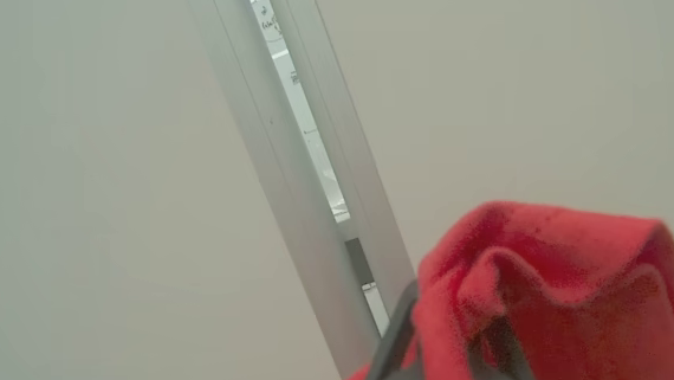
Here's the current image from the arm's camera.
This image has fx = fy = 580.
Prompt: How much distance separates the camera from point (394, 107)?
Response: ~0.453m

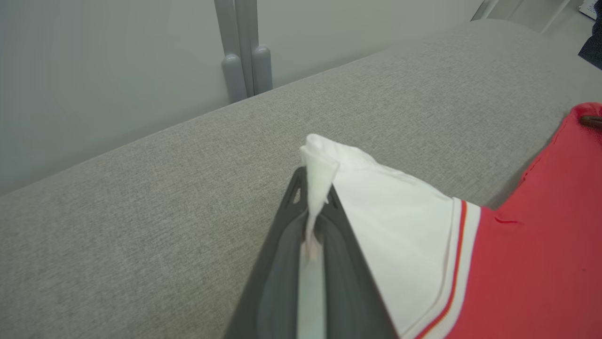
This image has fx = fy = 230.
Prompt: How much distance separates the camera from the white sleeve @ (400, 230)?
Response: ~0.143m

